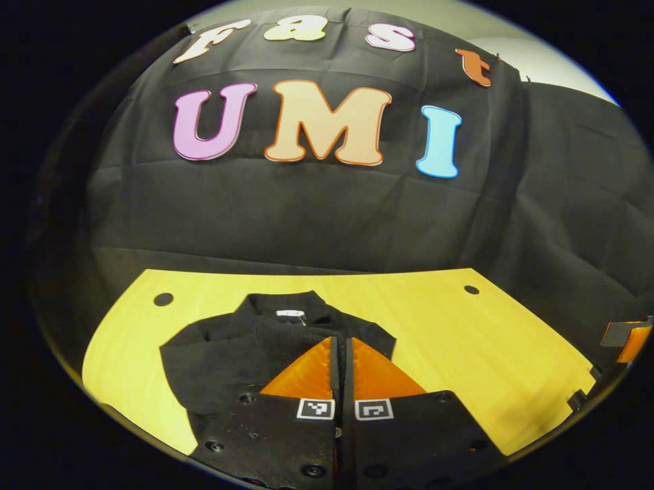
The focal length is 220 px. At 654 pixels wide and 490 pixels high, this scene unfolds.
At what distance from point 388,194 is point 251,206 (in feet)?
1.292

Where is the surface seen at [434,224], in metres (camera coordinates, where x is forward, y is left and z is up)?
(0.649, -0.356, 0.077)

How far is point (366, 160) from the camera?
1.826 feet

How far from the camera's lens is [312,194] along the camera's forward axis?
57.0 cm

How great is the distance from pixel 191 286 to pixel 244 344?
0.238 metres

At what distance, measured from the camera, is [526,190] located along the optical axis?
0.642 meters

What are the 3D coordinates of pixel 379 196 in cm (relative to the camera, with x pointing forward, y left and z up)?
(59.5, -15.1, 16.1)

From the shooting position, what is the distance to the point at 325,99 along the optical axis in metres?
0.478

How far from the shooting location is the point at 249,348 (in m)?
0.282

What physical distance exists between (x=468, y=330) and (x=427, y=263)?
39.3 cm

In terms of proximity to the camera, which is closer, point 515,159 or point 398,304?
point 398,304

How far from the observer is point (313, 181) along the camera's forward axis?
1.834 ft

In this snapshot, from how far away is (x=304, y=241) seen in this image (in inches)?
24.11

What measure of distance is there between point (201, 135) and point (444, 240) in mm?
877

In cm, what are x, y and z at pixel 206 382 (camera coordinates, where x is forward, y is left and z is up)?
(20.2, 17.3, -21.1)

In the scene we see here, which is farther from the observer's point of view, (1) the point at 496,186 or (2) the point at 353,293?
(1) the point at 496,186

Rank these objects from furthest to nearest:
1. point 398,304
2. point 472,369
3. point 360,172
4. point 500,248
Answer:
point 500,248, point 360,172, point 398,304, point 472,369

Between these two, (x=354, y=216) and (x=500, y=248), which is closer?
(x=354, y=216)

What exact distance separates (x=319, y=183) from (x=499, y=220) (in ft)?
2.485

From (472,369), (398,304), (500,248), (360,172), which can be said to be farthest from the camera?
(500,248)

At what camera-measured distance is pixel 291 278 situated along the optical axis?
1.680 feet

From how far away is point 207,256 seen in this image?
0.587 metres

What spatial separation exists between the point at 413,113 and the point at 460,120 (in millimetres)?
207
